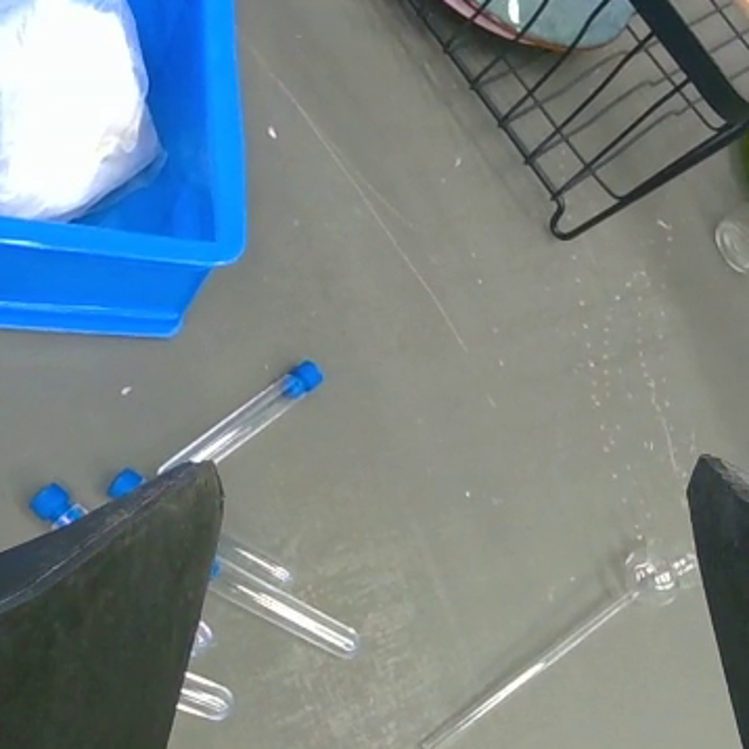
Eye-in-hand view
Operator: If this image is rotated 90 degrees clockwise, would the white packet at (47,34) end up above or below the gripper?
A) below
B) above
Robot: B
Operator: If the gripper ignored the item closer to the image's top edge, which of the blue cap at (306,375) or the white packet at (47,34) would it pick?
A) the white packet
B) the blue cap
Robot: B
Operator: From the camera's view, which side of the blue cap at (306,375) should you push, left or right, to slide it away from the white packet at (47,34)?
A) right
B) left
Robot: B
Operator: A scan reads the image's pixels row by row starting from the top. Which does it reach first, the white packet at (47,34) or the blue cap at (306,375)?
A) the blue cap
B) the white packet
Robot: B
